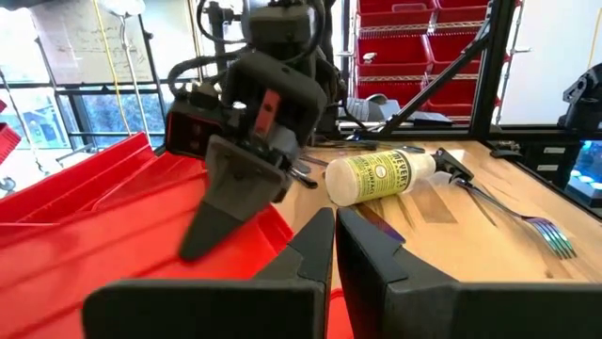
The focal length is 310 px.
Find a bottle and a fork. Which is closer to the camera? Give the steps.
Bottle: at (369, 177), depth: about 44.0 cm
Fork: at (557, 240), depth: about 36.0 cm
Depths: 36.0 < 44.0
Closer: fork
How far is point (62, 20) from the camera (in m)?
3.128
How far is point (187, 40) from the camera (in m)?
3.207
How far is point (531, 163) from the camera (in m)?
0.740
